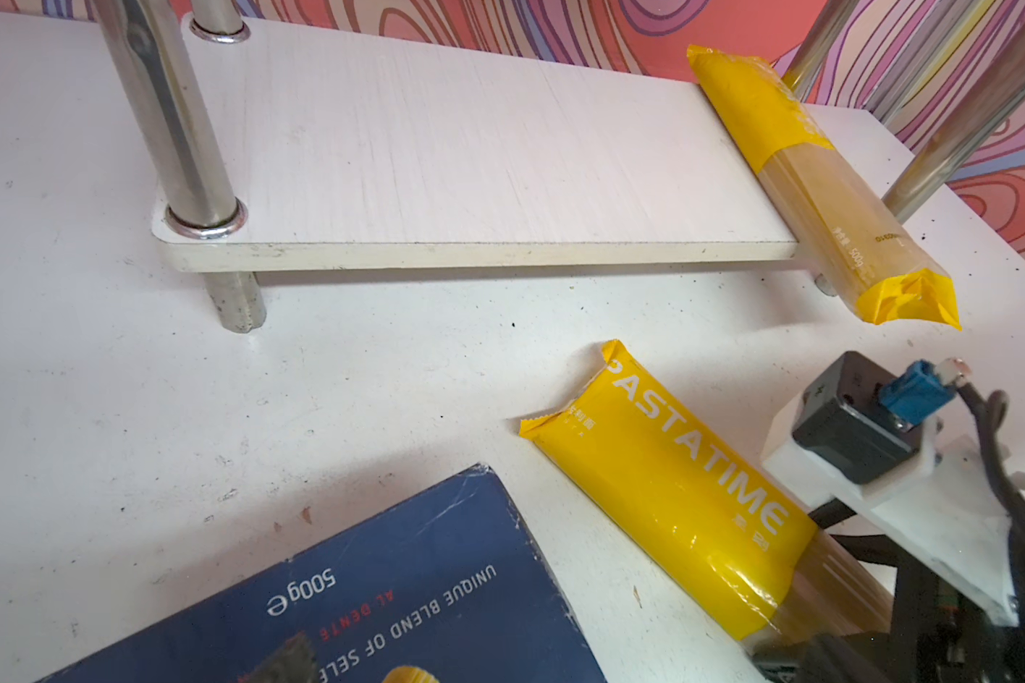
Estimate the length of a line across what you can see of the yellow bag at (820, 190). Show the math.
Real size ≈ 6.3 cm
Edge pixels: (784, 221), (850, 166)
Size in the image = √((850 - 784)² + (221 - 166)²) = 86 px
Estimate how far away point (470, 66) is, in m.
0.354
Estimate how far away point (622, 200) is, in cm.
31.3
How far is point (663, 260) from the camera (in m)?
0.312
